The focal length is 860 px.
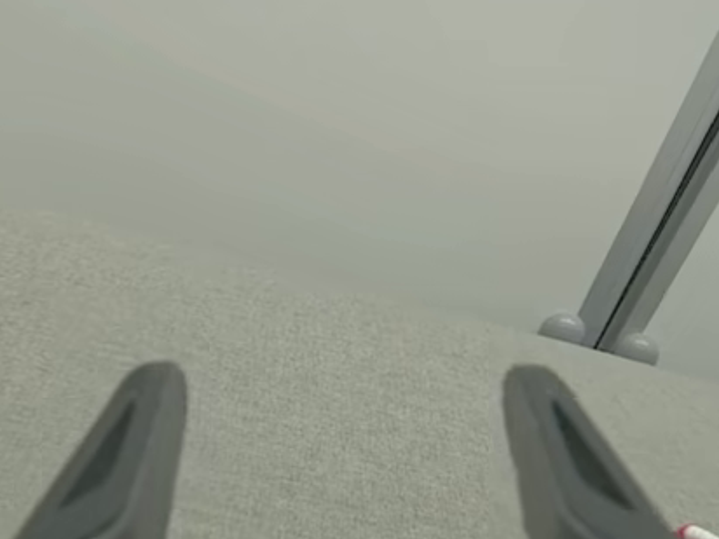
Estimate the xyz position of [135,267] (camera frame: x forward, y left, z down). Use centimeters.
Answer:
(37.9, 9.9, 0.0)

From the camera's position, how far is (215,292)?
1.232 feet

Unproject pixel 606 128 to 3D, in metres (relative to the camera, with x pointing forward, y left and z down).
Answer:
(0.662, -0.190, -0.108)

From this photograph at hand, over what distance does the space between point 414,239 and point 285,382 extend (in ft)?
1.321

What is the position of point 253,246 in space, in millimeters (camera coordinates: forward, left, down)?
(727, 89, -18)

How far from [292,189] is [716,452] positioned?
1.387ft

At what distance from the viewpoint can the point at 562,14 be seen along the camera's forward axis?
62.6 centimetres

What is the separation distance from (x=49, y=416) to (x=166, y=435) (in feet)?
0.671

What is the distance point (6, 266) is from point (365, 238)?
1.296ft

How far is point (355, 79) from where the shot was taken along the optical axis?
25.89 inches

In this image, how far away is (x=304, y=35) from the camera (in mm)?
645

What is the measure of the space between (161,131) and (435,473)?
0.465 metres

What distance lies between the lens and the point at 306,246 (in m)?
0.725

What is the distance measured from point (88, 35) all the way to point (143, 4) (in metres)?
0.051

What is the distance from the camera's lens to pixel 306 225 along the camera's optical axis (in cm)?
71.7

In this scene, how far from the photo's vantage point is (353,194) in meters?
0.702

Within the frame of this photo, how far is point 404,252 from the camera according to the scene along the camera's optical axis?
2.373 ft

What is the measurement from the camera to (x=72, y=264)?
0.368 meters
